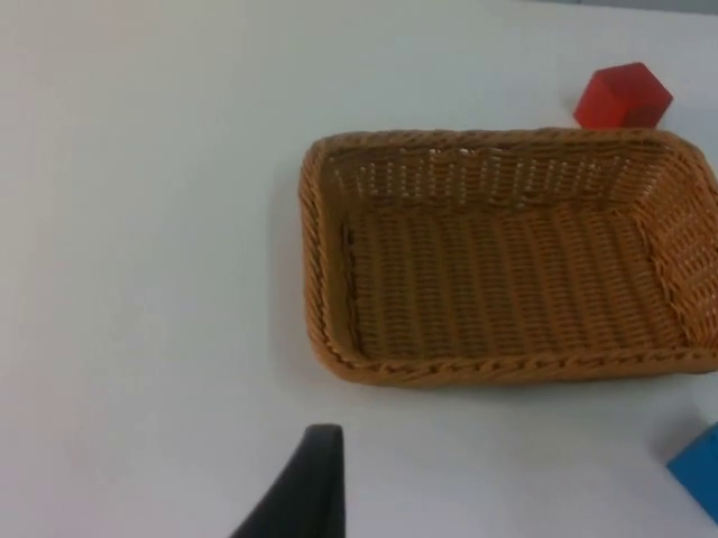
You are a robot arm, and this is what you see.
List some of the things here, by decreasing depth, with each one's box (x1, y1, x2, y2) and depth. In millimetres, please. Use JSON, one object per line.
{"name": "red cube", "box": [573, 63, 673, 129], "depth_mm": 558}
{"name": "brown wicker basket", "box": [301, 129, 718, 386], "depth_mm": 495}

